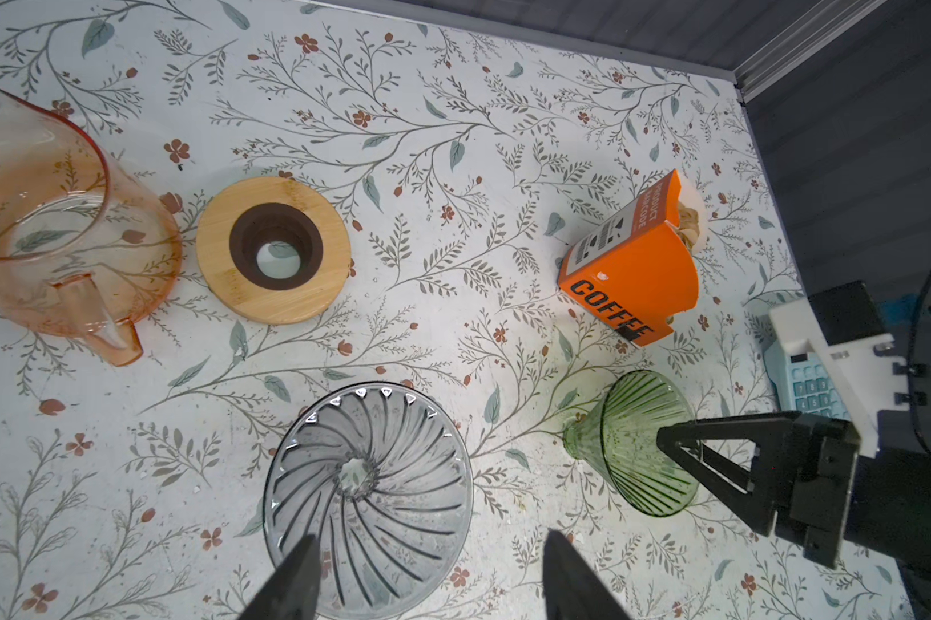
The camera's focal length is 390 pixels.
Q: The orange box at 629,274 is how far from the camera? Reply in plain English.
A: The depth is 32.4 cm.
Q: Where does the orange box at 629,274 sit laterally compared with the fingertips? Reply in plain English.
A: Approximately 17.2 cm right.
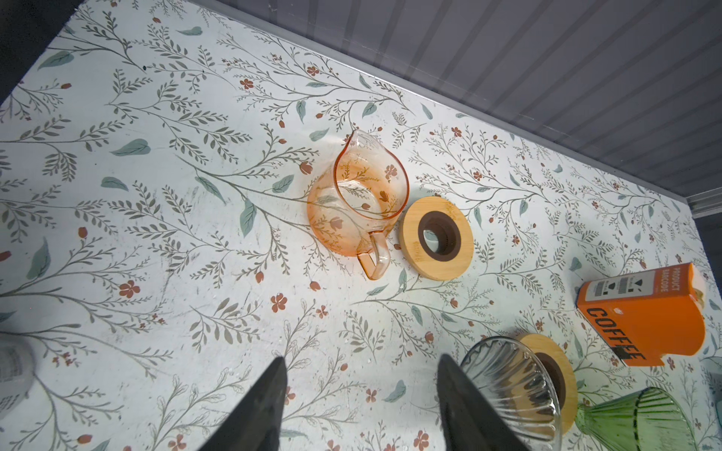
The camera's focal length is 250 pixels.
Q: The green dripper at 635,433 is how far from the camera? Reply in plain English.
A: The depth is 24.8 cm.
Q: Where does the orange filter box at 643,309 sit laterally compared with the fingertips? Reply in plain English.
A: Approximately 35.6 cm right.
